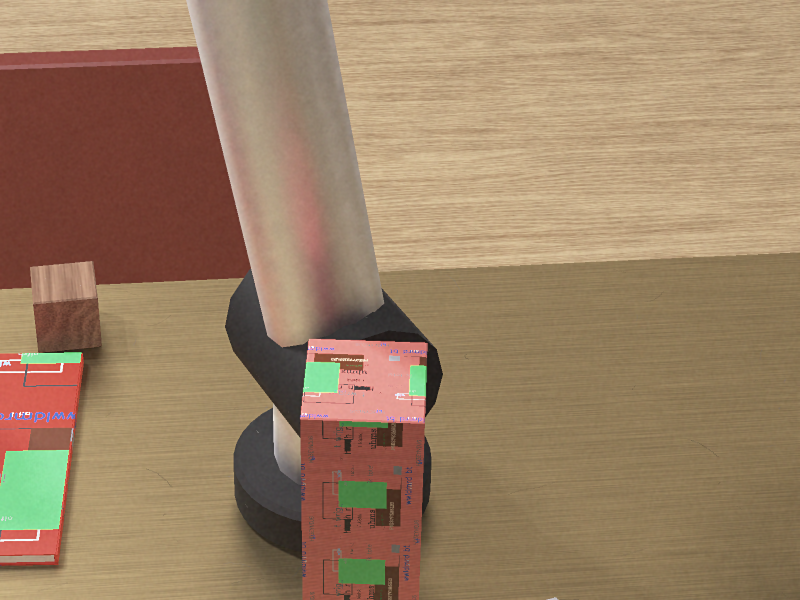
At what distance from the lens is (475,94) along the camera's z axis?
3520 mm

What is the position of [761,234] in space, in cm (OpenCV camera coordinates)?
(56.3, -10.2, 319.7)

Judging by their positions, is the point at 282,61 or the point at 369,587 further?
the point at 369,587

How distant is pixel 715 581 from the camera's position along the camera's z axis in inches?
52.17

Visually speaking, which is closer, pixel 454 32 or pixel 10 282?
pixel 10 282

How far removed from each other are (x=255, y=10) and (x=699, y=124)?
2431 millimetres

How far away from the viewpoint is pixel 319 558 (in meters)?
1.199

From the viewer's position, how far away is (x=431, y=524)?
1.363m

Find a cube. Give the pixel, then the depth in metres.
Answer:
(65, 306), 1.481 metres

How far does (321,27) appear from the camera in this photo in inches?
44.55

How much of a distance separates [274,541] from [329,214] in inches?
10.00

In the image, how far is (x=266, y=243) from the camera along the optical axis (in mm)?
1214

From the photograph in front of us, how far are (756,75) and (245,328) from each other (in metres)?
2.428

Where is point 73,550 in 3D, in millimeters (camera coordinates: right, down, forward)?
(-213, 163, 1337)

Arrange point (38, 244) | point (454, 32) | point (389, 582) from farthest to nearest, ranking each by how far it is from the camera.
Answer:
point (454, 32) → point (38, 244) → point (389, 582)

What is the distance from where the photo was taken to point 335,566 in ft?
3.946

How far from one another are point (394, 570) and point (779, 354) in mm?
440

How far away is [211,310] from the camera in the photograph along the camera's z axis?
1.548 m
